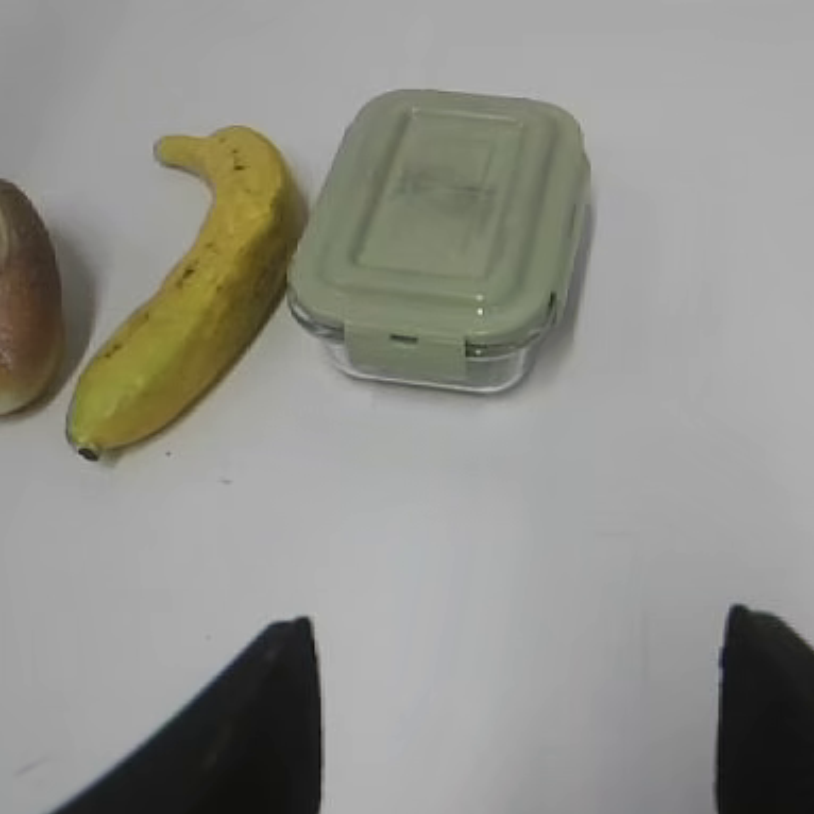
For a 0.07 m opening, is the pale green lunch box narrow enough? No
